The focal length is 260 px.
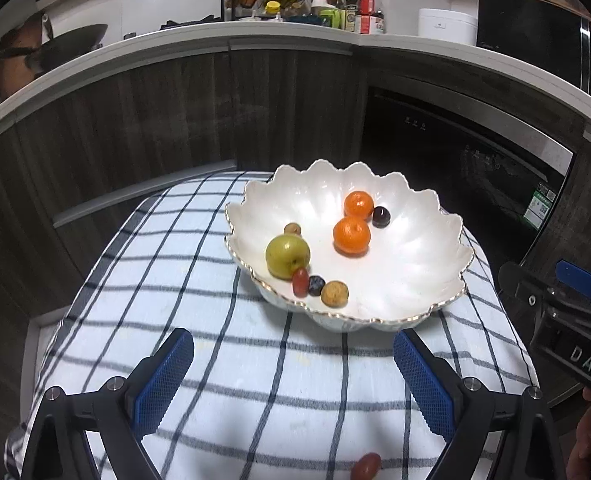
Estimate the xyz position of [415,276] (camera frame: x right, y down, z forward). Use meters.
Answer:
(0.144, 0.042, 0.281)

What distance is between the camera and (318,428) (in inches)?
6.42

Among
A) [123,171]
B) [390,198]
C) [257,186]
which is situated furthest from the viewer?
[123,171]

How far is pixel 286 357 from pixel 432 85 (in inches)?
24.49

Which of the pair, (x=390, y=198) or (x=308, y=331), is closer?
(x=308, y=331)

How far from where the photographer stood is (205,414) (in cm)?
16.6

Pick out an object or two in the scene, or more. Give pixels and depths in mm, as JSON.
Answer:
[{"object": "blue-checked white cloth", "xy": [229, 350], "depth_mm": 217}, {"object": "scalloped white gold-rimmed bowl", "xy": [421, 243], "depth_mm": 314}, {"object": "small red oval fruit", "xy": [365, 469], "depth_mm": 123}]

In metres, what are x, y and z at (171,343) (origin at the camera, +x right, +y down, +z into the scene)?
(-0.049, 0.040, 0.086)

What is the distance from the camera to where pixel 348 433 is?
0.16m

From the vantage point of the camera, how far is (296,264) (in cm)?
26.3

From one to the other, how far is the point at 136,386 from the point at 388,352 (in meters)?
0.22

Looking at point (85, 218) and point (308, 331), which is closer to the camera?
point (308, 331)

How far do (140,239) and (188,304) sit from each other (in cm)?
15.4

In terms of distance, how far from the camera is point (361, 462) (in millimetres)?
129

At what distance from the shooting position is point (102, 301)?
24.3 centimetres

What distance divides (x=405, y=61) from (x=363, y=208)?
0.48 m

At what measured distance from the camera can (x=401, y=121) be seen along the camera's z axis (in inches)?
23.23

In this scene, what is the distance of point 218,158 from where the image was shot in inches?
25.86
